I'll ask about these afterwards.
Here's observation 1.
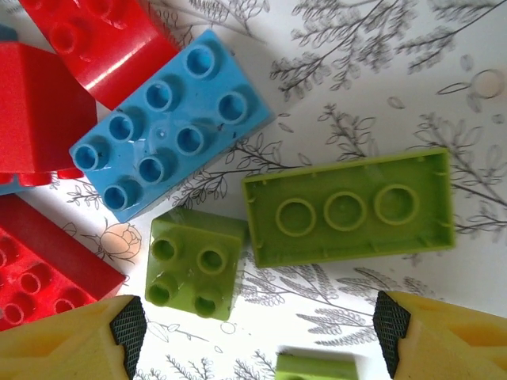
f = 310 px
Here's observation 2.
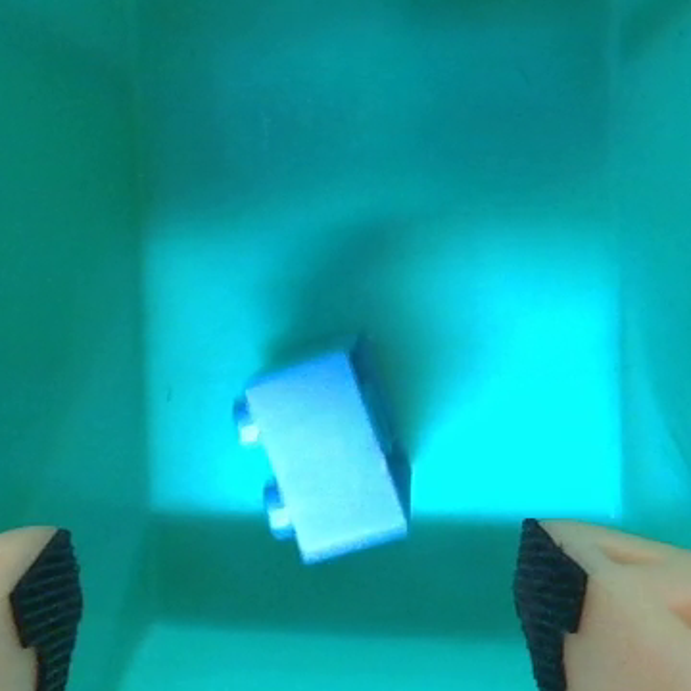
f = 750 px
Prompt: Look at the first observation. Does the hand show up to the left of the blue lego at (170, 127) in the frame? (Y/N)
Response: N

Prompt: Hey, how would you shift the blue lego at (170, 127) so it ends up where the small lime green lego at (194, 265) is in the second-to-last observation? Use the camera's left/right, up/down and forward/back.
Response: right by 0.2 inches / down by 1.8 inches / forward by 0.3 inches

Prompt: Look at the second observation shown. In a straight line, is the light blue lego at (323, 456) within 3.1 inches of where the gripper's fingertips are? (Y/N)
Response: Y

